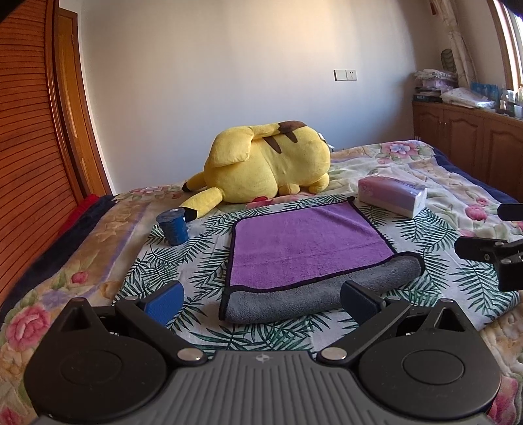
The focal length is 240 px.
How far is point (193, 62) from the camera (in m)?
1.341
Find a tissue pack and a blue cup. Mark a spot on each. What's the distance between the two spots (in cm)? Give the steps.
Tissue pack: at (392, 195), depth: about 48.3 cm
Blue cup: at (173, 227), depth: about 49.5 cm
Difference in the image plane: about 48.3 cm
Depth difference = 49.5 - 48.3 = 1.2 cm
Straight-line distance = sqrt(difference in the image plane^2 + depth difference^2) = sqrt(48.3^2 + 1.2^2) = 48.3 cm
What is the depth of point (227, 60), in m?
1.360
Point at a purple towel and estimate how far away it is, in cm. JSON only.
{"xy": [304, 245], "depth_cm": 43.7}
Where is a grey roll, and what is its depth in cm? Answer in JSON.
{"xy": [314, 299], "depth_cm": 30.7}
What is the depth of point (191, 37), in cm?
124.2
